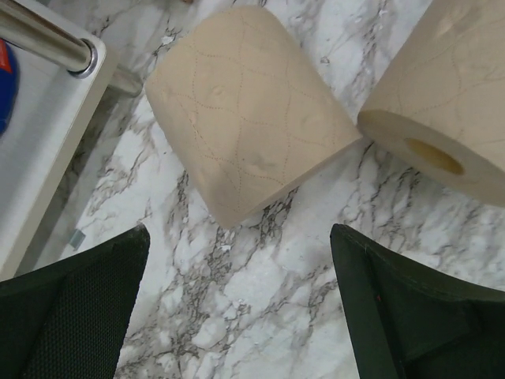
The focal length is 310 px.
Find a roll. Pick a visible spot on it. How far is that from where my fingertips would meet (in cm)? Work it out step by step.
Where the fingertips would meet: pixel (240, 232), depth ≈ 14.9 cm
Roll: pixel (251, 120), depth ≈ 17.1 cm
Ahead = object depth − fingertip depth = 17.1 − 14.9 = 2.2 cm
Right of the fingertips ≈ 0.5 cm
Down from the fingertips ≈ -5.9 cm
Total distance = √(ahead² + right² + down²) = √(2.2² + 0.5² + (-5.9)²) = 6.3 cm
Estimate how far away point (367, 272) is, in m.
0.104
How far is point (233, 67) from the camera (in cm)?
17.3
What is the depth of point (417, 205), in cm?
24.7
